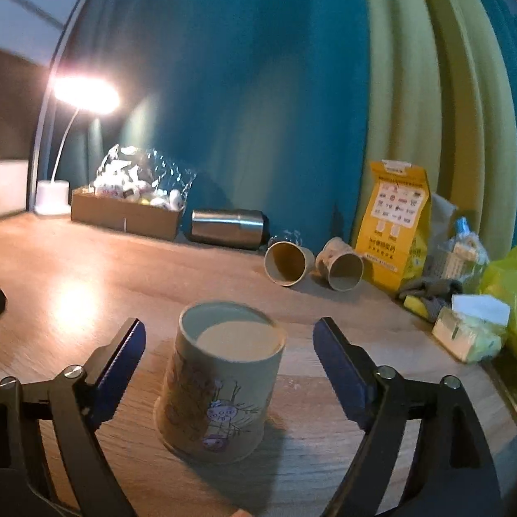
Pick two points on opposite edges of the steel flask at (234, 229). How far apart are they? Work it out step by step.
Actual size ≈ 16.7 cm
Edge pixels: (190, 228), (269, 230)
Size in pixels = sqrt((269 - 190)^2 + (230 - 228)^2) = 79 px
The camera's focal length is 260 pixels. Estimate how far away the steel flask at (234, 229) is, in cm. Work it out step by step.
Depth = focal length * actual size / size in pixels = 260 * 16.7 / 79 = 55.0 cm
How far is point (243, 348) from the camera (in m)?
0.11
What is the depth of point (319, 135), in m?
0.55
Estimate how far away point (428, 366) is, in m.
0.22
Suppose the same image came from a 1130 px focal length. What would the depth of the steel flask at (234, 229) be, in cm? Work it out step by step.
Depth = focal length * actual size / size in pixels = 1130 * 16.7 / 79 = 238.9 cm
